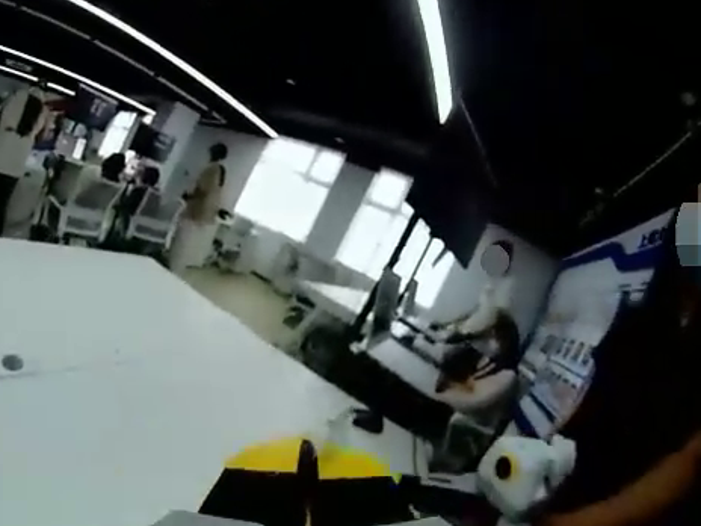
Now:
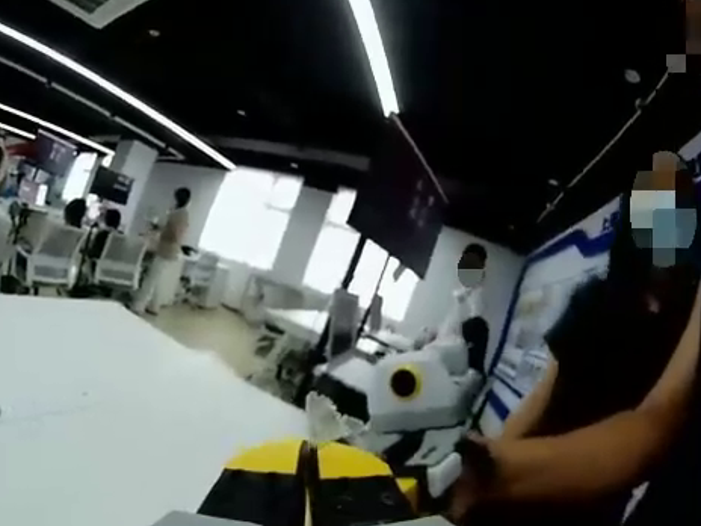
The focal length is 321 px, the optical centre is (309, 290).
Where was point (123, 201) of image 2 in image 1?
[162, 160]
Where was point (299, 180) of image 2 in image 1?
[342, 156]
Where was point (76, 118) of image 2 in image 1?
[118, 76]
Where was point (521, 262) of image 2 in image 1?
[554, 265]
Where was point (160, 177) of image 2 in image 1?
[201, 140]
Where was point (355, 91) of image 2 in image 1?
[411, 76]
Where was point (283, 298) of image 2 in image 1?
[317, 272]
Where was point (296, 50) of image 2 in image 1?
[352, 25]
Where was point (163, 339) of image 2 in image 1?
[198, 300]
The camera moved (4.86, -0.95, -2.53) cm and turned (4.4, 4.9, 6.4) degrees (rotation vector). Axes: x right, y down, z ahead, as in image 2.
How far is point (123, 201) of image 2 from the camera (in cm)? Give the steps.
In image 1: (162, 160)
Lens distortion: too large to triangulate
Depth ≈ 314.6 cm
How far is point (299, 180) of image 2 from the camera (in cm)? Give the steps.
In image 1: (342, 156)
Lens distortion: too large to triangulate
Depth ≈ 513.2 cm
